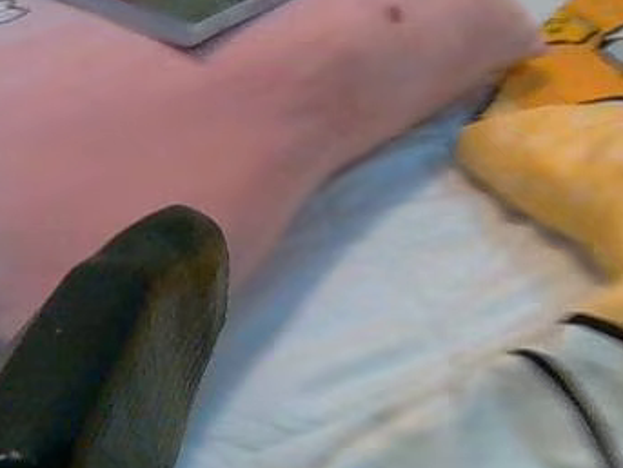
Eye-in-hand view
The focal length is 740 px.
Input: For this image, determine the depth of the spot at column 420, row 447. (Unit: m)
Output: approximately 0.246 m
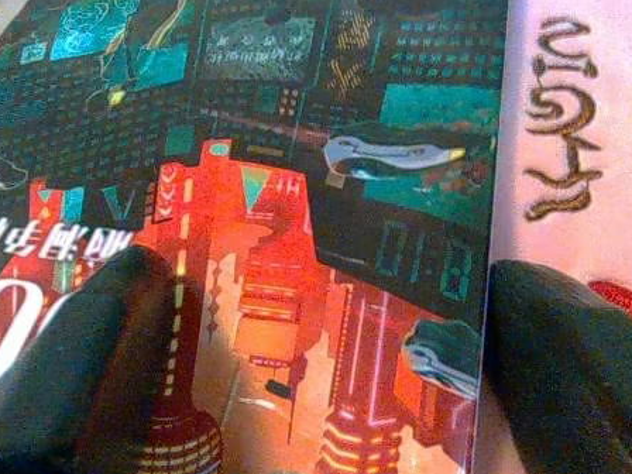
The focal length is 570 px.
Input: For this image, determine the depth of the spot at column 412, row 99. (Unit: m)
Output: approximately 0.114 m
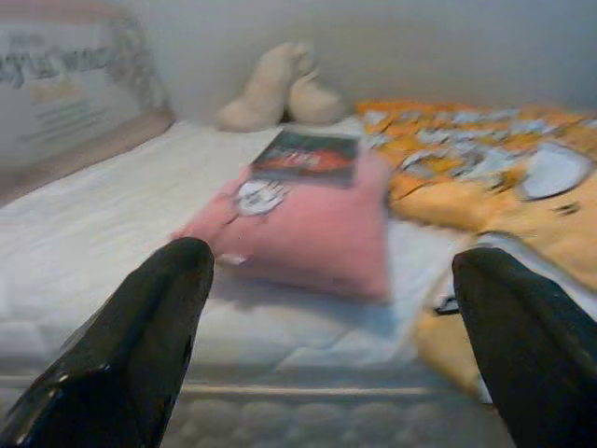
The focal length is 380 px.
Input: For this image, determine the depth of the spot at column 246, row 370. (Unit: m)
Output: approximately 0.449 m
